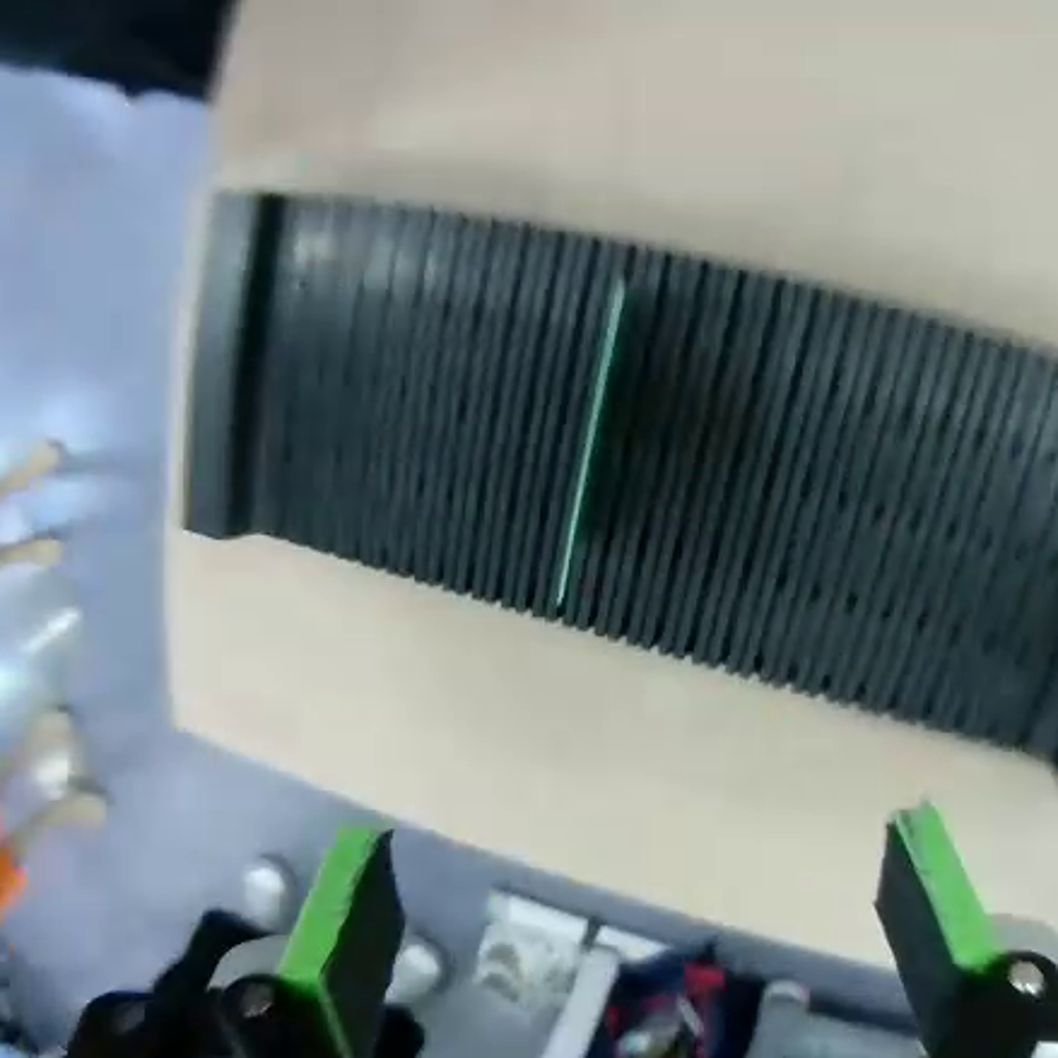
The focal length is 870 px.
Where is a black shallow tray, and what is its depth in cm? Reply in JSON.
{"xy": [878, 507], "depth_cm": 35.8}
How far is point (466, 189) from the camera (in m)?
0.379
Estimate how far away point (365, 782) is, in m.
0.498
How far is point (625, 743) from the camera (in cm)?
43.7
